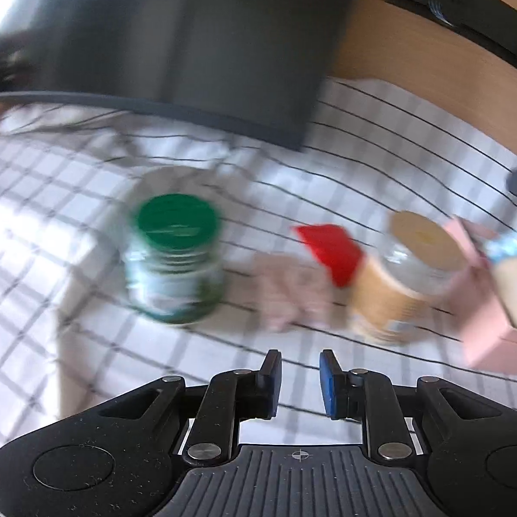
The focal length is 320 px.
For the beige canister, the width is 0.063 metres.
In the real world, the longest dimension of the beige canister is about 0.112 metres.
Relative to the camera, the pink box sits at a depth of 0.261 metres.
